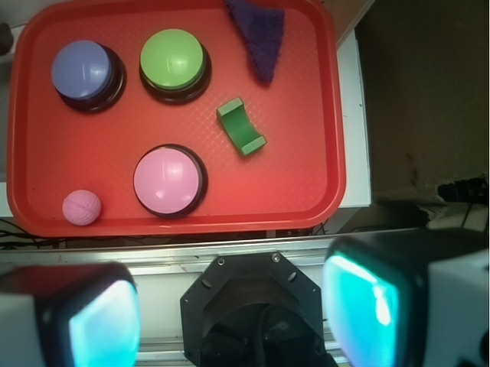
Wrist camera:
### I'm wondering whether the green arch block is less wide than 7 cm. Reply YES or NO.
YES

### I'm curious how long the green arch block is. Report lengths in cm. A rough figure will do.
6

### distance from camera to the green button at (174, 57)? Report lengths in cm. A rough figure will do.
28

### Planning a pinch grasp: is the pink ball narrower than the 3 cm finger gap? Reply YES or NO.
NO

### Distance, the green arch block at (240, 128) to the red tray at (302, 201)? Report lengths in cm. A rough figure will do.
12

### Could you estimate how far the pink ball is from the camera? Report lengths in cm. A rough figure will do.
27

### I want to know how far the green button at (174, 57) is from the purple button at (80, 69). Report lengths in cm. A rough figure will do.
11

